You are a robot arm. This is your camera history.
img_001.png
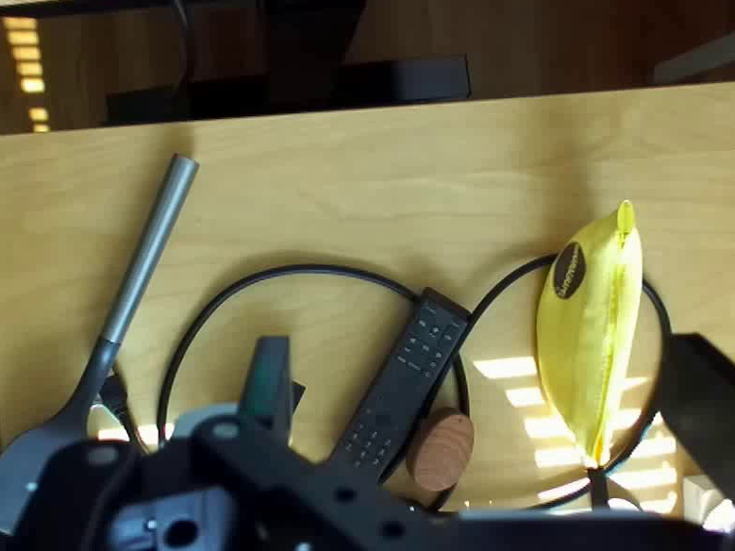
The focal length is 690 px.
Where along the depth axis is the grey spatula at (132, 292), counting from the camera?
0.544 m
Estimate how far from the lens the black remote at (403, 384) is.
0.576 m
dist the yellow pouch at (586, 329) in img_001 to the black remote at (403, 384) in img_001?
0.158 m
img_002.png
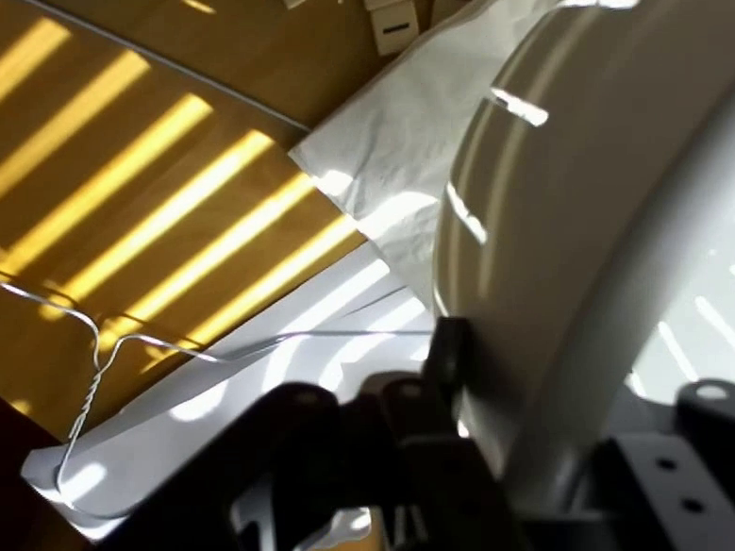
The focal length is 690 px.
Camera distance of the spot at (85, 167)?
0.295 m
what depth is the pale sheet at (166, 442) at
0.359 m
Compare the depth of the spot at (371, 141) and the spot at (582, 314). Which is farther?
the spot at (371, 141)
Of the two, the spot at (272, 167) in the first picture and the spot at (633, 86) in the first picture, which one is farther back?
the spot at (633, 86) in the first picture
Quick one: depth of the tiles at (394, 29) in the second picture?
0.286 m
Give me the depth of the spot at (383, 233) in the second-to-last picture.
0.590 m
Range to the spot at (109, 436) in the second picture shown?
0.356 m
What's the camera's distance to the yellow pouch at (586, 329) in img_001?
0.576 m
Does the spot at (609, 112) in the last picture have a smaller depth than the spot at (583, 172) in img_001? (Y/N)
Y
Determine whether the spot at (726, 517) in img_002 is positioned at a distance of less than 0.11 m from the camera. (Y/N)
Y
